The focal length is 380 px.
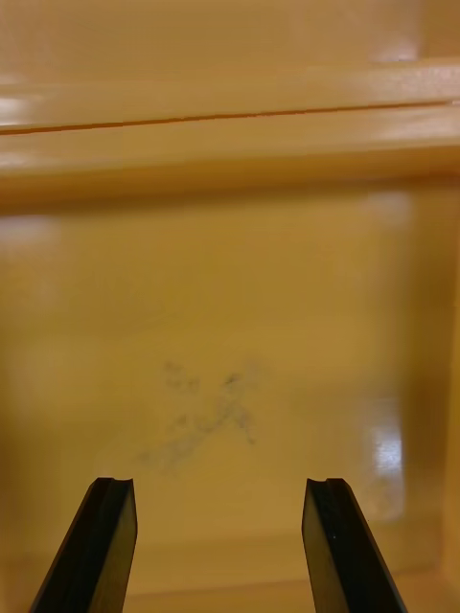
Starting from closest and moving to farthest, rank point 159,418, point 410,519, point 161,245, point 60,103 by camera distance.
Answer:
point 60,103 < point 161,245 < point 159,418 < point 410,519

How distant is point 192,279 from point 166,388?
0.068m

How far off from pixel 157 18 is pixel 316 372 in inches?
8.17

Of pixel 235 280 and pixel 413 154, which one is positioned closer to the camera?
pixel 413 154

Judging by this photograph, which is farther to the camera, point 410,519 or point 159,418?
point 410,519

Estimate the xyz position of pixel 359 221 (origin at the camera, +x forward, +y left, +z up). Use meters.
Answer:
(0.210, -0.077, 0.047)

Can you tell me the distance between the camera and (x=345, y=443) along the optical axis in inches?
9.43

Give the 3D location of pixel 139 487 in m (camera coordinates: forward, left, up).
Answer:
(0.239, 0.052, -0.115)

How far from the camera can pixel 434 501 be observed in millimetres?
252

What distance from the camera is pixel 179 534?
0.248 meters

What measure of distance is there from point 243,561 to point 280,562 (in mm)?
25

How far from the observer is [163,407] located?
229 millimetres

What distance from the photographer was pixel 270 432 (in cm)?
23.5

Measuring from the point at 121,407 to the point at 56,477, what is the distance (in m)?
0.065

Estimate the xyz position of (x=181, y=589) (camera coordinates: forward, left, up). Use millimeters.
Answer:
(258, 28, -195)

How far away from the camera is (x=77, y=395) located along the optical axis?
0.225 metres

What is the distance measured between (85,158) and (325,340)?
159 mm

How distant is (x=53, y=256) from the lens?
0.680 ft

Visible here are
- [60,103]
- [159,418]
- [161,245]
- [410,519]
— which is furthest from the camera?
[410,519]

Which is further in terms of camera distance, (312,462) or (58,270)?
(312,462)

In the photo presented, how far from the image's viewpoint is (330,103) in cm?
13.7

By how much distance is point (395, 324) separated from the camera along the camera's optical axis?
0.735 ft

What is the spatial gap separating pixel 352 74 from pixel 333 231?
0.288ft
